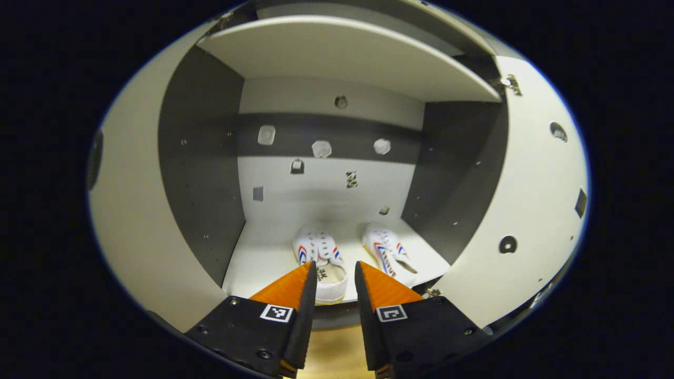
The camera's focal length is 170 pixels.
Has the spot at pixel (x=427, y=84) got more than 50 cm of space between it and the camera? no
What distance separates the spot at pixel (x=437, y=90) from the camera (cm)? It's roughly 25 cm from the lens.
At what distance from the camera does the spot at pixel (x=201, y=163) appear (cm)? I'd estimate 18 cm.
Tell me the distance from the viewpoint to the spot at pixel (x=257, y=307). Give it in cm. Around 6 cm.
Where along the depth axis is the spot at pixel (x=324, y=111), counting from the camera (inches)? I'd say 13 in.
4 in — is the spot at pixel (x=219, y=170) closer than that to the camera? no
